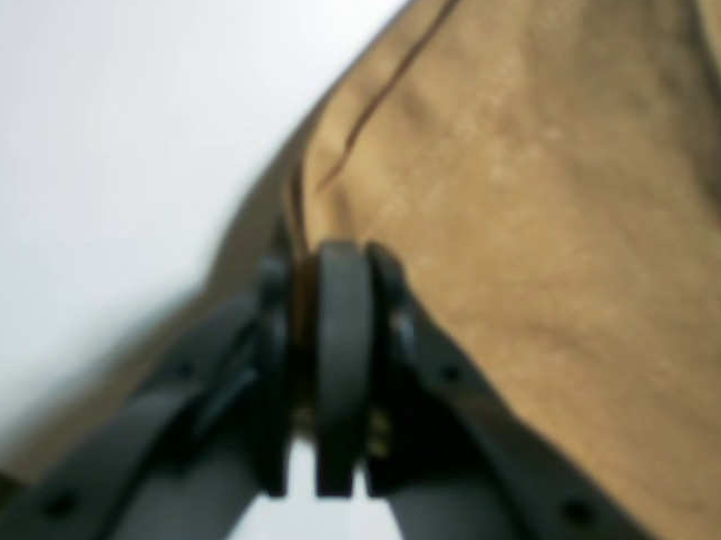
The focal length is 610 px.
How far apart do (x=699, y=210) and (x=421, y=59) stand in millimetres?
89

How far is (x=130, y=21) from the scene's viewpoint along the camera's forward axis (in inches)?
4.70

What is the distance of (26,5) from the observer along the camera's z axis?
0.371ft

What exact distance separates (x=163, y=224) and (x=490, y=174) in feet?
0.26

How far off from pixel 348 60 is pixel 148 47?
4.1 centimetres

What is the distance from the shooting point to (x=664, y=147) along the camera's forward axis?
165 millimetres

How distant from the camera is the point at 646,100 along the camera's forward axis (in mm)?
162

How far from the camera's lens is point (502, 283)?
0.15 meters

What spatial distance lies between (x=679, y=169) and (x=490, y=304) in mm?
66

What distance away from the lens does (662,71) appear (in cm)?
16.1

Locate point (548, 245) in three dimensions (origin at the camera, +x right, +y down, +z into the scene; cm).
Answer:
(4.6, -0.6, 15.5)

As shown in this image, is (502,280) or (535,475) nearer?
(535,475)

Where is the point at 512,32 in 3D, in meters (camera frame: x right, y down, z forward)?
(0.035, -0.055, 0.148)

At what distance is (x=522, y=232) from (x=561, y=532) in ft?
0.33

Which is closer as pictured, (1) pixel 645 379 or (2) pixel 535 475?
(2) pixel 535 475

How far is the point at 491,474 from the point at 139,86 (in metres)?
0.10

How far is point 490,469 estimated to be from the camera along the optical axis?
69 mm

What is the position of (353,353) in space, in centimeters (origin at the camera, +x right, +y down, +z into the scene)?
(-0.1, 1.4, 9.7)

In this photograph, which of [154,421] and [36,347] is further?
[36,347]

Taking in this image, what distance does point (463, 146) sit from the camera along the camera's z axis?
5.77 inches

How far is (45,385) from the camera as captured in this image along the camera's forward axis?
124 mm
